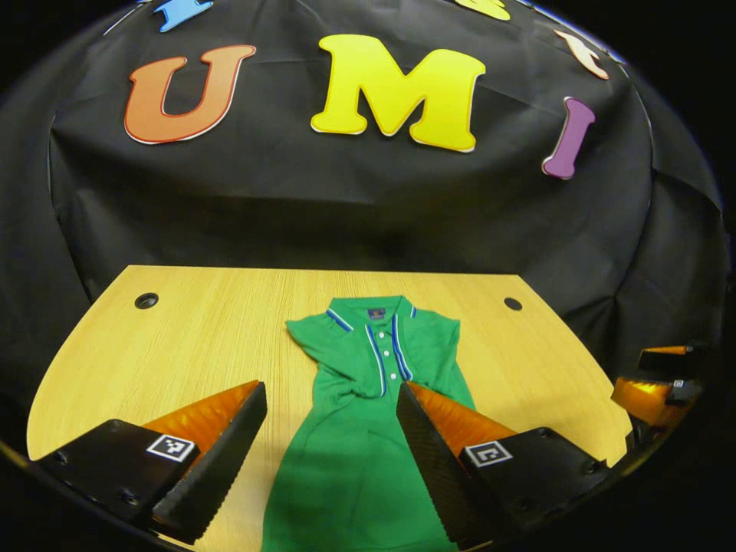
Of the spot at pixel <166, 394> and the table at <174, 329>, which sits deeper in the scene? The table at <174, 329>.
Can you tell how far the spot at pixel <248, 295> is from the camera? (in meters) Roughly 0.460m.
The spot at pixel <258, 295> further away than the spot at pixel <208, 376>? Yes.
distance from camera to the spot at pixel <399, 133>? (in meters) Roughly 0.413m.
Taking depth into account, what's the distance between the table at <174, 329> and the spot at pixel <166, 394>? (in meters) Roughly 0.160m.
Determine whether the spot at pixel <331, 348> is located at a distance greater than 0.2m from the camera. Yes.
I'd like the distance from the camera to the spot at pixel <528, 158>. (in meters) Roughly 0.453m.
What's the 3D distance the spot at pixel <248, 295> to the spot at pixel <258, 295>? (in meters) Roughly 0.023m.
